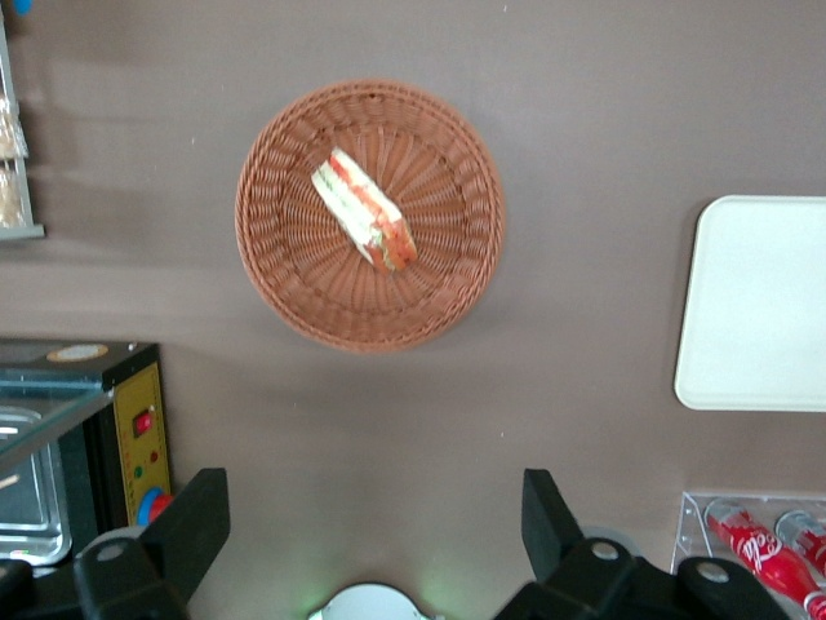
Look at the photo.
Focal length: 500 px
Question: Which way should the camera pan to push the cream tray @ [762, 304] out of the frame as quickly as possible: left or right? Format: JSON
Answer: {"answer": "left"}

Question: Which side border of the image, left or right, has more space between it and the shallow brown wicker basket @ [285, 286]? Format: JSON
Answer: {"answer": "right"}

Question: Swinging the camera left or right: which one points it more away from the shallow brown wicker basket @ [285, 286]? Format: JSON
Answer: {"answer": "right"}

